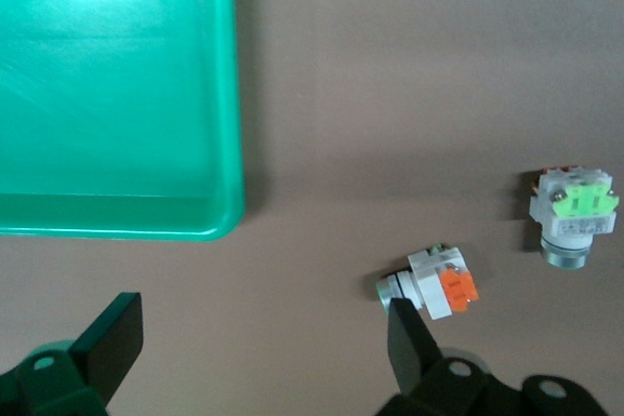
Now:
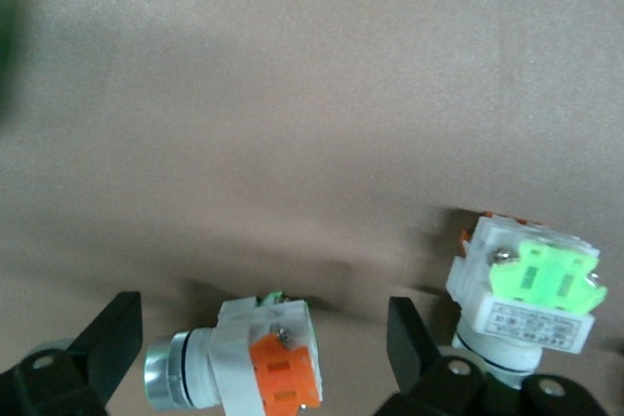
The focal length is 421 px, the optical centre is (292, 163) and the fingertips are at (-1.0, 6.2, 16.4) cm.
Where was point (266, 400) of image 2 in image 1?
[450, 300]
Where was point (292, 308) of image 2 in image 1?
[452, 253]
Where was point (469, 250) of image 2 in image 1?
[538, 193]
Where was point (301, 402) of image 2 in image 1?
[467, 298]
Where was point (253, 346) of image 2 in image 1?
[440, 276]
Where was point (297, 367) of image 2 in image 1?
[465, 282]
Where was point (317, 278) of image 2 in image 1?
[455, 231]
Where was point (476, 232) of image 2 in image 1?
[540, 184]
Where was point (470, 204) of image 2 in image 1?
[532, 167]
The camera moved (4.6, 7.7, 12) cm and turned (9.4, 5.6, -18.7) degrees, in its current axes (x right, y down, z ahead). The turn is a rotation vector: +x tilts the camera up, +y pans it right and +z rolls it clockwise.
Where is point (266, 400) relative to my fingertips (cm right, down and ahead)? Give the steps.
In image 1: (450, 300)
Lens distortion: small
With the camera's turn undone = (450, 300) rotated by (-9.4, -5.6, 18.7) degrees = (350, 416)
Shift in x = 350 − 266 = 84 px
Pixels from centre = 350 − 292 = 58 px
Depth = (focal length × move right − pixels from centre × move ahead) / shift = (421 × 4.6 − 58 × 12) / 84 = (1936.6 − 696) / 84 = 1240.6 / 84 = 14.8 cm
Right of the camera = (x − centre x) × depth / focal length = (266 − 292) × 14.8 / 421 = -0.9 cm
Down from the camera = (y − centre y) × depth / focal length = (400 − 163) × 14.8 / 421 = 8.3 cm
From the fingertips = (right, down, depth) − fingertips = (-0.9, 8.3, 14.8) − (-1.0, 6.2, 16.4) = (0.1, 2.1, -1.6) cm
Between the fingers? no
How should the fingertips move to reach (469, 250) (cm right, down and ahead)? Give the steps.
In image 1: (538, 193)
Lens distortion: small
With the camera's turn undone = (538, 193) rotated by (-9.4, -5.6, 18.7) degrees = (462, 331)
Shift in y = 331 − 250 = 81 px
Pixels from centre = 331 − 163 = 168 px
Depth = (focal length × move down − pixels from centre × move ahead) / shift = (421 × 7.7 − 168 × 12) / 81 = (3241.7 − 2016) / 81 = 1225.7 / 81 = 15.1 cm
Right of the camera = (x − centre x) × depth / focal length = (469 − 292) × 15.1 / 421 = 6.3 cm
Down from the camera = (y − centre y) × depth / focal length = (250 − 163) × 15.1 / 421 = 3.1 cm
From the fingertips = (right, down, depth) − fingertips = (6.3, 3.1, 15.1) − (-1.0, 6.2, 16.4) = (7.3, -3.1, -1.3) cm
Between the fingers? no
